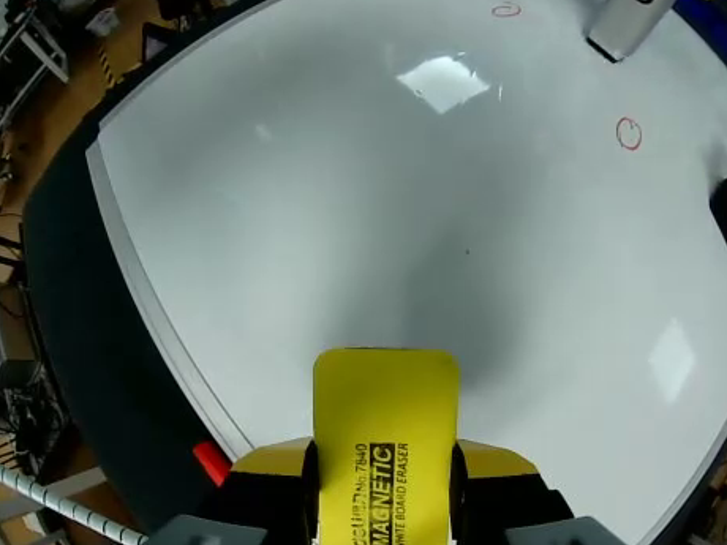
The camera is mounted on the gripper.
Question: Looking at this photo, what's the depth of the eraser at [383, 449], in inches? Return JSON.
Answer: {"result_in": 3.6}

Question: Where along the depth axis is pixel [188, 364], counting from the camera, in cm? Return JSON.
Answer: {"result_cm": 17.2}

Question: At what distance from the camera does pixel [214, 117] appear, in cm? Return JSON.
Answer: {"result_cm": 20.8}

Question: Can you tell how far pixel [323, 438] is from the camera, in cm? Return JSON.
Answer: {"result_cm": 9.4}

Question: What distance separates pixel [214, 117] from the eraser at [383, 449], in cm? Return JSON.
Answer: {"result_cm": 23.5}

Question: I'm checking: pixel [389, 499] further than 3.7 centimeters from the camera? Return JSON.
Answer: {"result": true}

